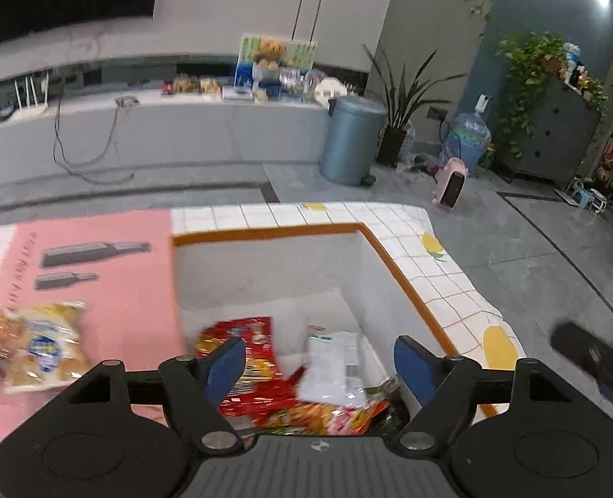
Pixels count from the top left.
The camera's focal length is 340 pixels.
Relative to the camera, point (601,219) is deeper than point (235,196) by 1.09 meters.
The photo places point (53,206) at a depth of 1.10 meters.
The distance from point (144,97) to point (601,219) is 3.94 meters.
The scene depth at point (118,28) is 1.11 meters.
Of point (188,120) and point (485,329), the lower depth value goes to point (485,329).
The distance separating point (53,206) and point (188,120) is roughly 0.69 meters.
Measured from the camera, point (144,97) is 1.27 meters away.
